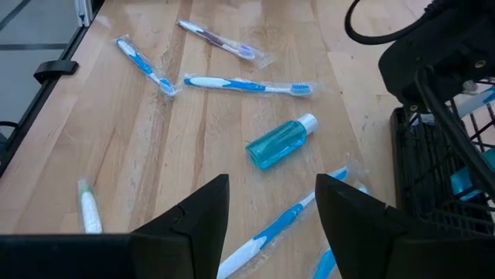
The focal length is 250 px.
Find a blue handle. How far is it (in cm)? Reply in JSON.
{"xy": [286, 219], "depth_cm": 24.5}
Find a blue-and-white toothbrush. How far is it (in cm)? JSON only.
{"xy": [124, 43], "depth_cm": 41.1}
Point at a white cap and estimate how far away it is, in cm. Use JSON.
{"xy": [308, 120], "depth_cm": 29.6}
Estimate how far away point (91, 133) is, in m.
0.315
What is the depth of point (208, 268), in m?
0.073
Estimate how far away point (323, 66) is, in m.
0.381
